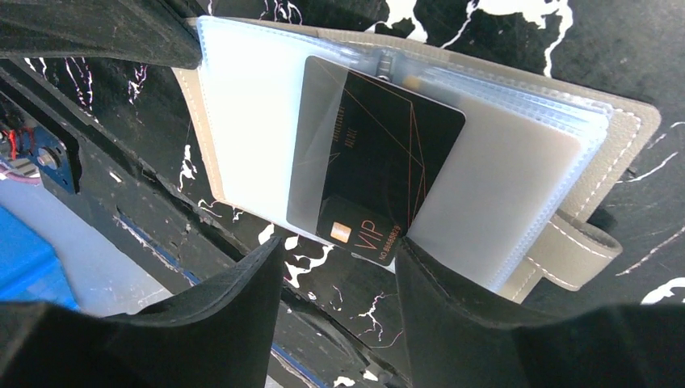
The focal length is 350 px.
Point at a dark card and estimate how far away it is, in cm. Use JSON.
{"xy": [376, 132], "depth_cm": 12.0}
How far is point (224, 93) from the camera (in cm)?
13.3
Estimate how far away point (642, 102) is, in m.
0.094
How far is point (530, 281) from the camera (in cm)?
13.4
